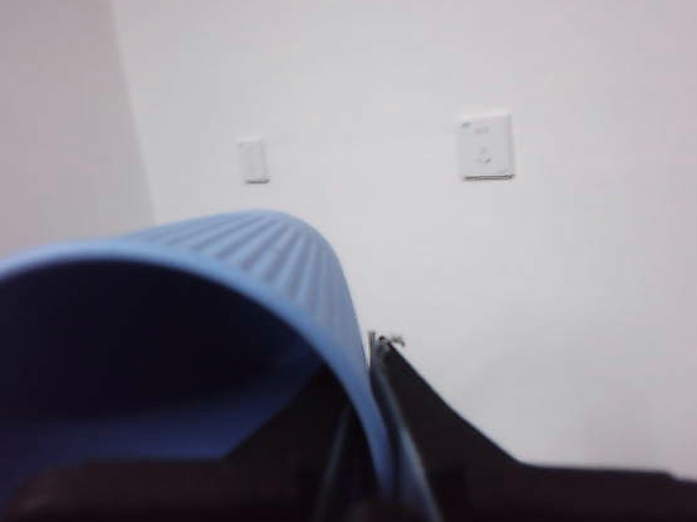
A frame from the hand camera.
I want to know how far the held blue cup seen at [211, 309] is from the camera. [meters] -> around 0.195 meters
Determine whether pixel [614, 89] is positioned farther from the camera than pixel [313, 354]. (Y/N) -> Y
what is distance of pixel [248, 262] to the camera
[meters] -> around 0.099 meters
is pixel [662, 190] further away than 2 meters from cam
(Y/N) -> N
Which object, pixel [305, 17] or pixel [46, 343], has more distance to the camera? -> pixel [305, 17]
